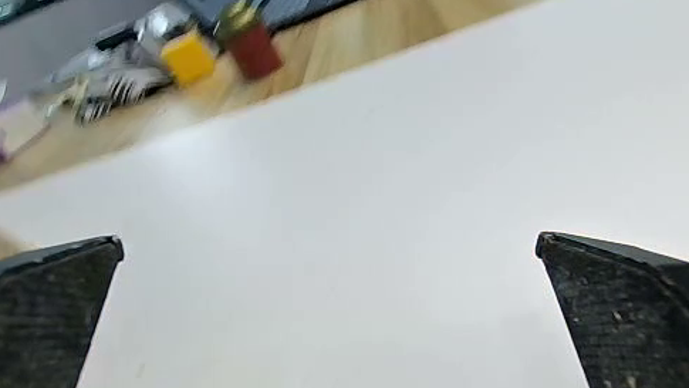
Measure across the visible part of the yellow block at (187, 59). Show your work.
Physical size ≈ 5.9 cm
Endpoints: (170, 71), (207, 46)
Size in the image = √((207 − 170)² + (71 − 46)²) = 45 px
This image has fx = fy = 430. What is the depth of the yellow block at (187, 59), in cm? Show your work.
Distance = focal length × physical size ÷ size in the image = 430 × 5.9 ÷ 45 = 56.4 cm
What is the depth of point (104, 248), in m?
0.094
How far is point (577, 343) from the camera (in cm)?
8.6
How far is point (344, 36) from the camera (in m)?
0.494
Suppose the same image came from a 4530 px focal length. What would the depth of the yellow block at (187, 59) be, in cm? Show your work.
Distance = focal length × physical size ÷ size in the image = 4530 × 5.9 ÷ 45 = 593.9 cm
